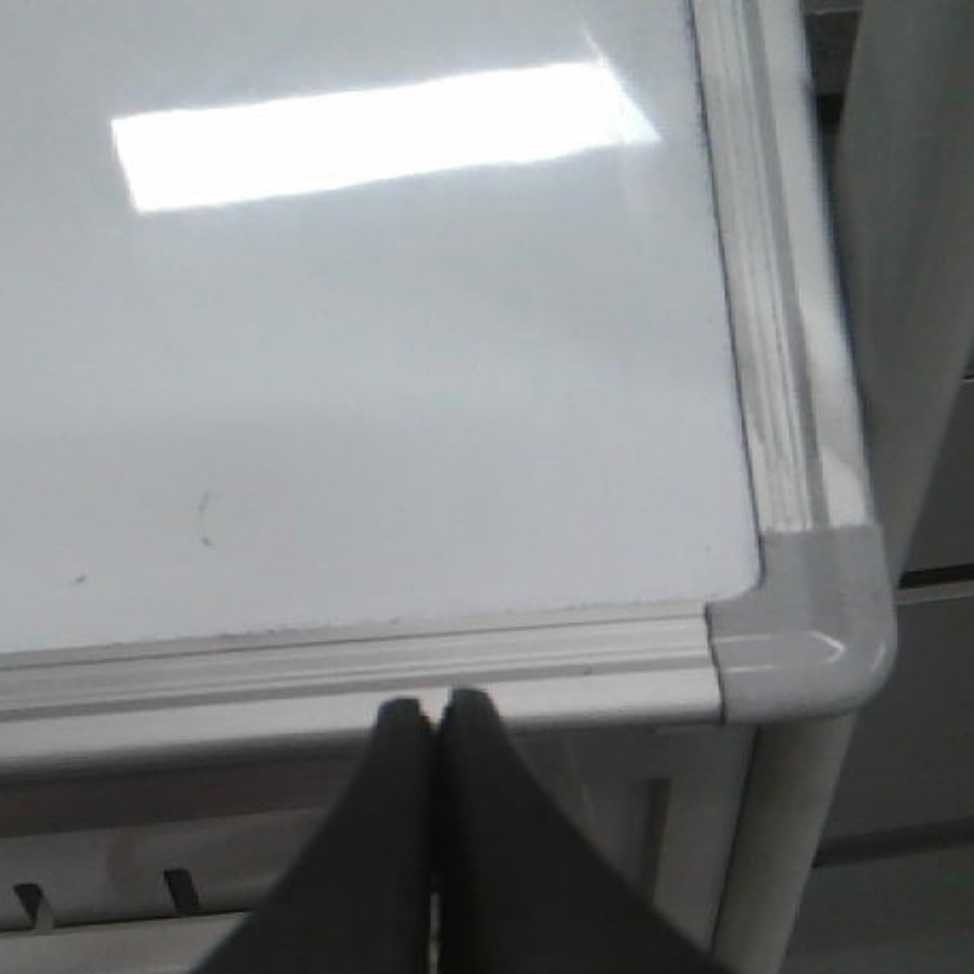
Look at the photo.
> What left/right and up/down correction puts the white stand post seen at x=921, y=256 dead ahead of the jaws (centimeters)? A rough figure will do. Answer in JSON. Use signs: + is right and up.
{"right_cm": 8, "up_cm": 5}
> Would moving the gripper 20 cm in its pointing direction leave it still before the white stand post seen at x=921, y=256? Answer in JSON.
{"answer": false}
